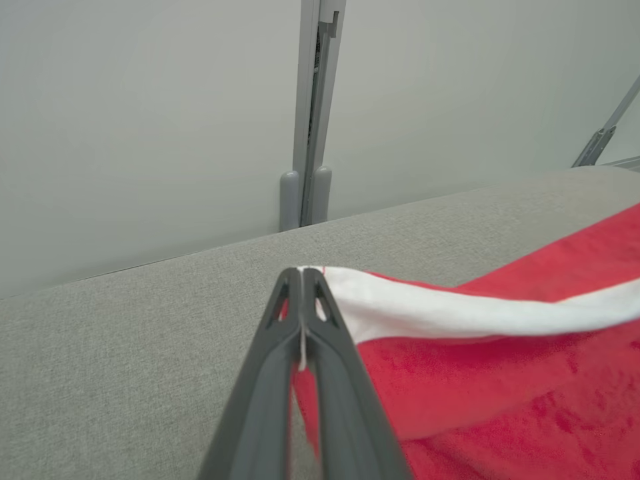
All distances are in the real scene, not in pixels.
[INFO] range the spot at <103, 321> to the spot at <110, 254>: 0.369m
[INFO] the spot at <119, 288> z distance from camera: 0.282m
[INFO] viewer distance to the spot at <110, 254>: 0.564m
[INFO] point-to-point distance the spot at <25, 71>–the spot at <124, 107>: 0.106m
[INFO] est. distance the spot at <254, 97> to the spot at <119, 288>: 0.332m
